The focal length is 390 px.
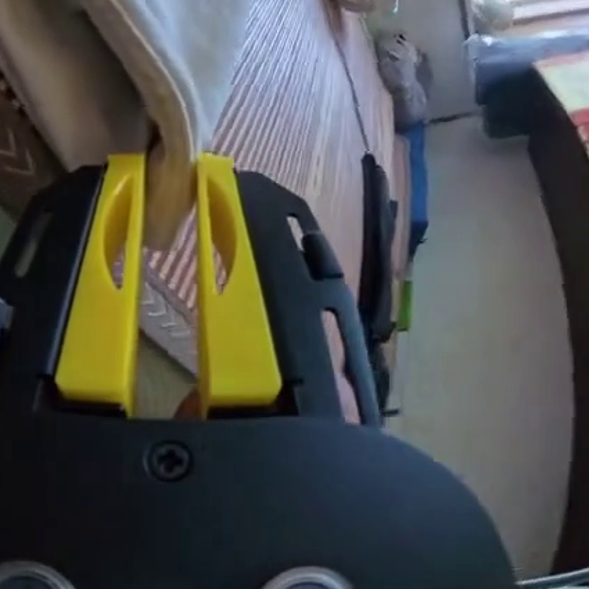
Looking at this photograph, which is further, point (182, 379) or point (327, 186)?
point (327, 186)

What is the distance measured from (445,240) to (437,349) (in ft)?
2.533

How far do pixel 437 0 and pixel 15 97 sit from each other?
10.437 feet

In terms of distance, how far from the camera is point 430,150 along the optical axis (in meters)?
3.137

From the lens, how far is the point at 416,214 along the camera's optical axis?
2.506m

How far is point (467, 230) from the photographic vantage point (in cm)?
276.7

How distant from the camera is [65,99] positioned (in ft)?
0.604

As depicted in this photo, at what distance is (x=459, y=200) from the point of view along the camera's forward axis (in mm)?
2877

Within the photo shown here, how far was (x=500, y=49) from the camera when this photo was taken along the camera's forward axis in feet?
7.588

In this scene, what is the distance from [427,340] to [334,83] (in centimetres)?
195.2

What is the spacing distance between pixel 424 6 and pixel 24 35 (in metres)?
3.145

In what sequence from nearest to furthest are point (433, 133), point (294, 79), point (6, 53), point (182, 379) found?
1. point (6, 53)
2. point (182, 379)
3. point (294, 79)
4. point (433, 133)

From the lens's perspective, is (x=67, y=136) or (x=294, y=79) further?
(x=294, y=79)

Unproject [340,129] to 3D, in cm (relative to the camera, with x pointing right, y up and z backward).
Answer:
(15.1, 46.3, -107.9)

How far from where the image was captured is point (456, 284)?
2.665m

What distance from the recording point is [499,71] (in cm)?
236.3

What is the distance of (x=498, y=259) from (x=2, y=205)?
2896 millimetres

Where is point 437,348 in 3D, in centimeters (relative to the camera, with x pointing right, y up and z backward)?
(92.6, -38.1, -257.5)

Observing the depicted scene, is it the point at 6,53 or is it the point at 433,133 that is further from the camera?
the point at 433,133

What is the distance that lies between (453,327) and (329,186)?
6.480 ft

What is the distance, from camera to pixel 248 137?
0.508m

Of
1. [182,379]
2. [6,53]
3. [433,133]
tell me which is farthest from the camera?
[433,133]

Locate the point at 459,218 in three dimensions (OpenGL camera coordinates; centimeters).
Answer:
(123.7, 48.1, -282.3)
